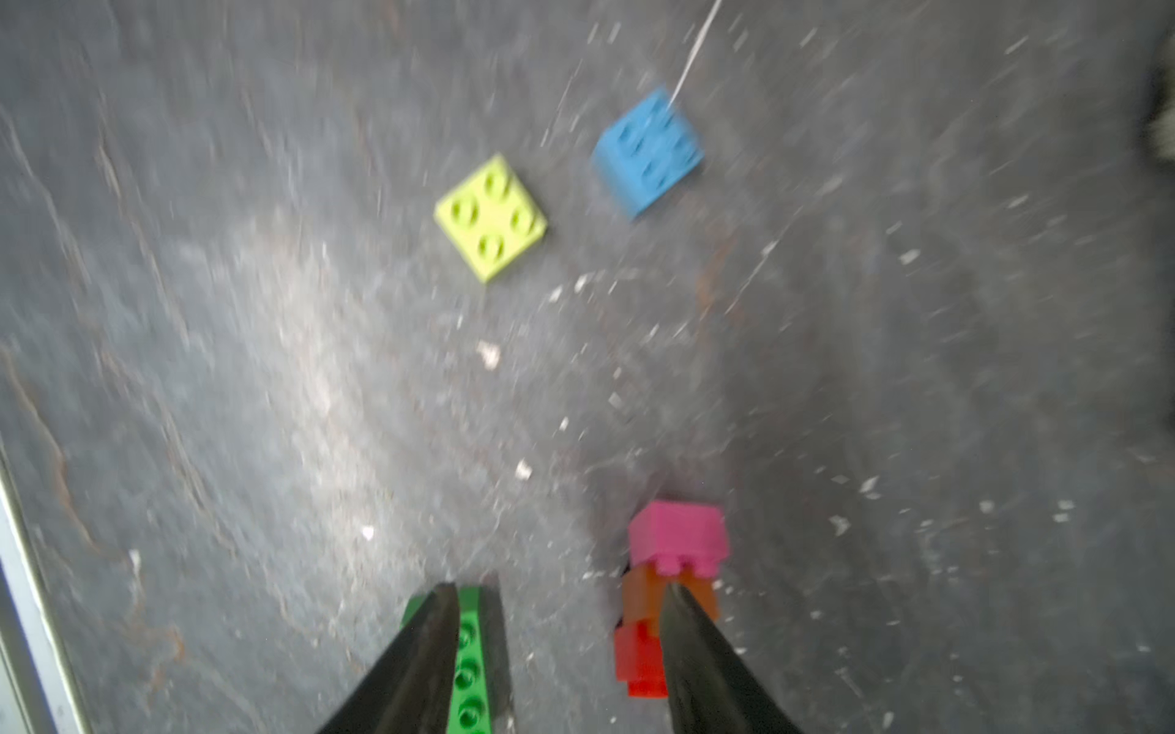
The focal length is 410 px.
Any idea how wide the yellow-green brick located at (491,220) is? 3.4 centimeters.
distance from camera to the yellow-green brick located at (491,220)? 16.1 centimeters.
Estimate the distance from the camera to the blue lego brick located at (646,154). 16.7 centimeters.
